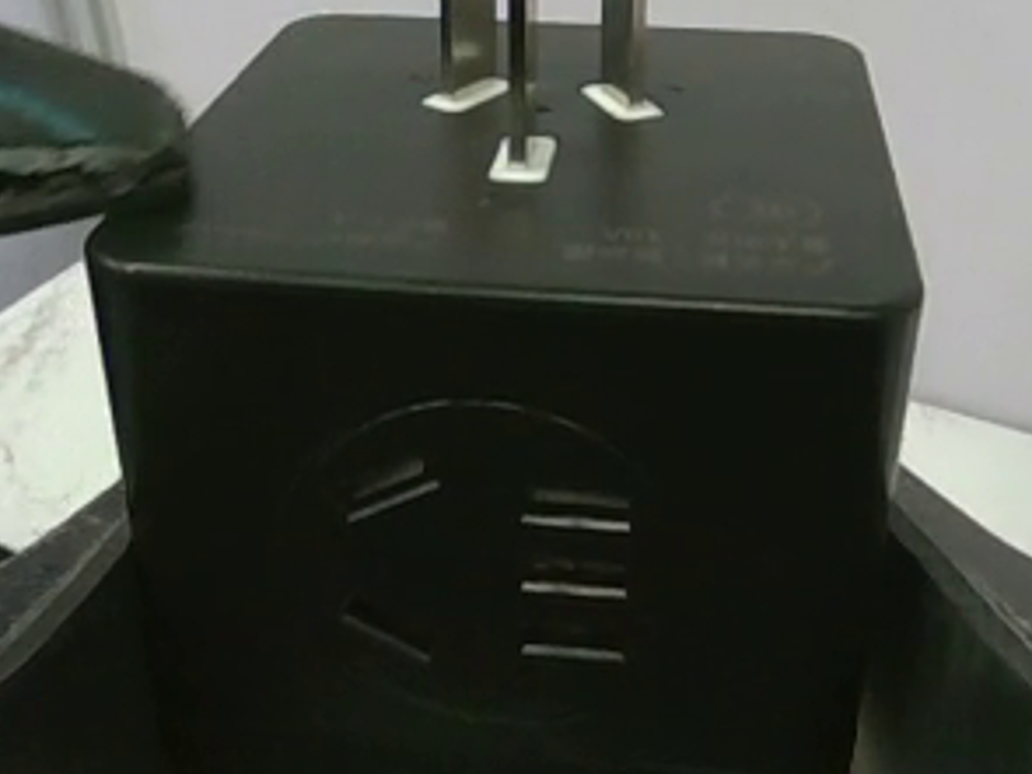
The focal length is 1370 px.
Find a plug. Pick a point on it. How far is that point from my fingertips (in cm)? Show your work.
Where the fingertips would meet: pixel (522, 474), depth ≈ 14.9 cm
Plug: pixel (512, 348), depth ≈ 9.6 cm
Forward = object depth - fingertip depth = 9.6 - 14.9 = -5.3 cm
Right of the fingertips ≈ 0.0 cm
Down from the fingertips ≈ -1.6 cm
Distance = √(forward² + right² + down²) = √((-5.3)² + 0.0² + (-1.6)²) = 5.5 cm
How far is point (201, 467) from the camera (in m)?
0.103
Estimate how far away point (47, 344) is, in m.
0.760
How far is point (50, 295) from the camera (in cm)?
80.3
